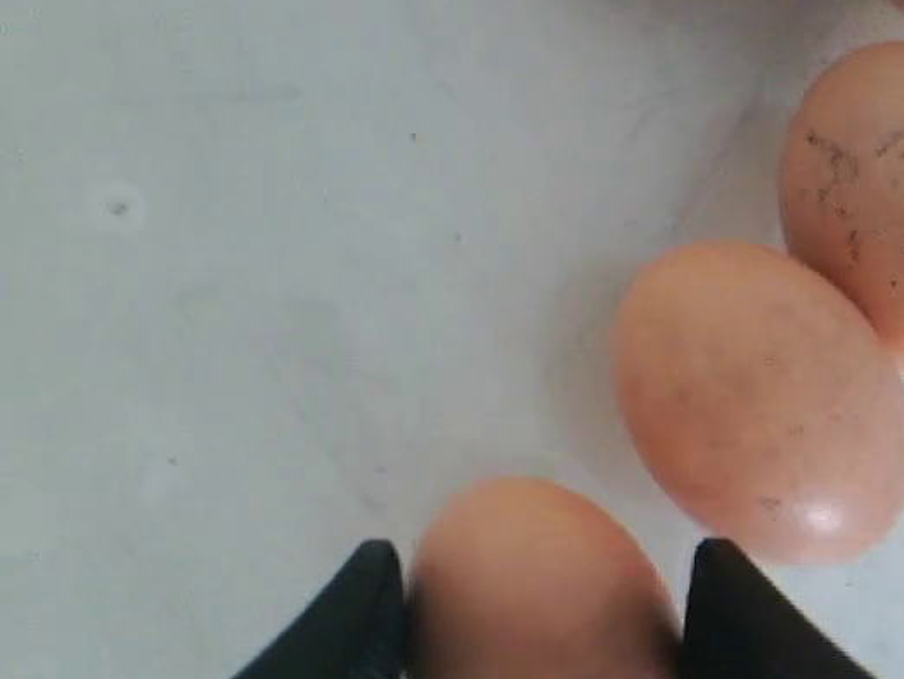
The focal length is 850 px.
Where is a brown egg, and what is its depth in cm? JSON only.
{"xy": [535, 653], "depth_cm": 9.3}
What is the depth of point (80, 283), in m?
0.135
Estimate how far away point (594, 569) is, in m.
0.104
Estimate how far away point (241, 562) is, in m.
0.146
